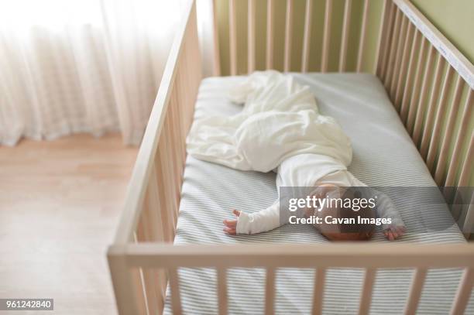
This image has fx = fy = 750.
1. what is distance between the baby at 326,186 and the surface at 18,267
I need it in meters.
Around 1.015 m, point to point.
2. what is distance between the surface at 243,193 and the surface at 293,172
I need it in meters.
Around 0.143 m, point to point.
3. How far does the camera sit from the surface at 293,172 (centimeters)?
It's about 194.2 cm away.
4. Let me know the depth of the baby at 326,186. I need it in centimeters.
Roughly 183.9 cm.
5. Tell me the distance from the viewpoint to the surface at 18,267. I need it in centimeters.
Depth: 226.3 cm.
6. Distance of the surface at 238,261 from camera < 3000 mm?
yep
